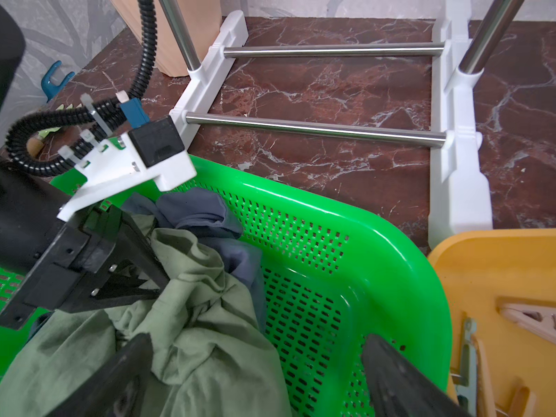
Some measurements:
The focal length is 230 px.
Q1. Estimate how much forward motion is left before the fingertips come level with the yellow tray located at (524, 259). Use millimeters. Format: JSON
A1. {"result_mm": 98}

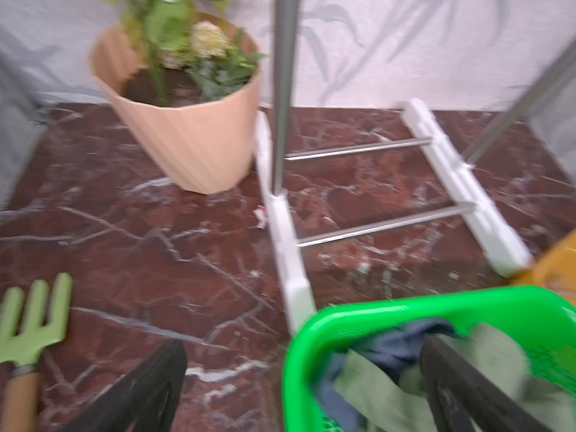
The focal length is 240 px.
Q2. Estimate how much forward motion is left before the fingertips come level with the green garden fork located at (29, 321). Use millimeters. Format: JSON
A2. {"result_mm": 146}

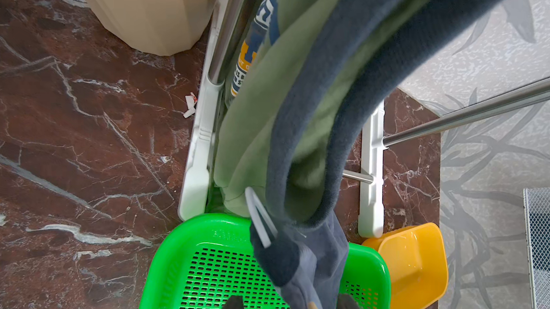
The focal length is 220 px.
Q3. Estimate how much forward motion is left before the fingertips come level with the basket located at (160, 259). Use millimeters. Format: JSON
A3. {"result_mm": 111}

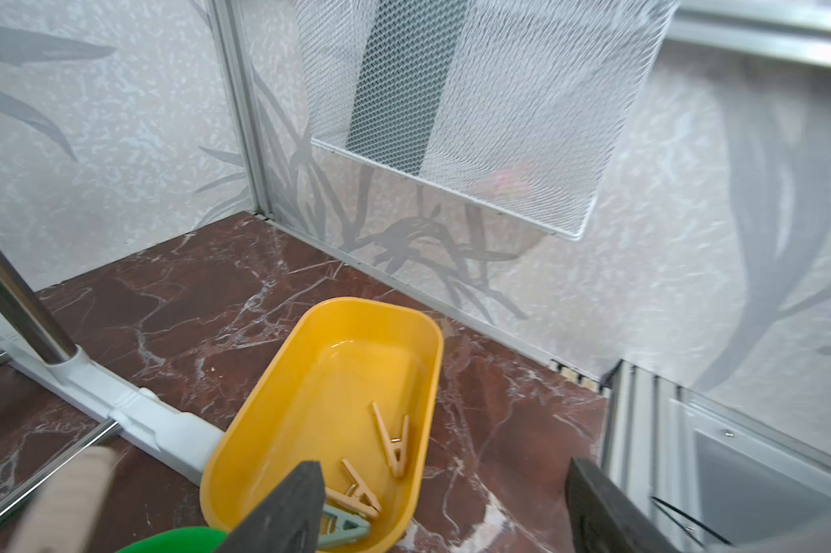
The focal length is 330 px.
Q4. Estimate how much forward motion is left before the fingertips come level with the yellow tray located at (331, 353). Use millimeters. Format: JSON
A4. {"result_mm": 274}

